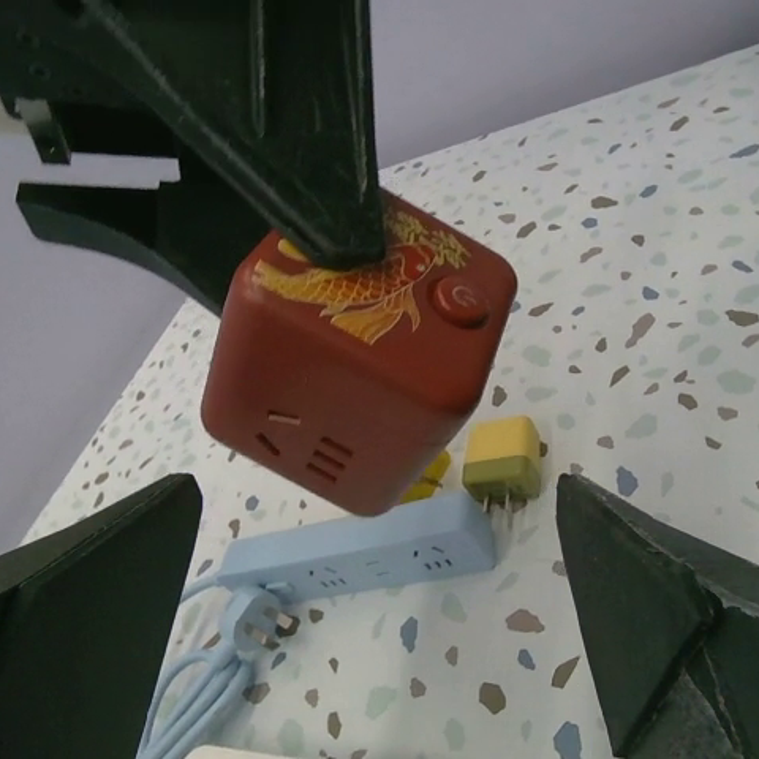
> To find the small yellow cube at (503, 446) in the image after spotting the red cube at (345, 378), should I look right or left?
right
> With pixel x growing to the right, is the gripper's x-coordinate smaller or larger than the small yellow cube at (503, 446)'s in the camera image?
smaller
> If someone denied that the red cube at (345, 378) is nearer the camera than the small yellow cube at (503, 446), would they be right or wrong?
wrong
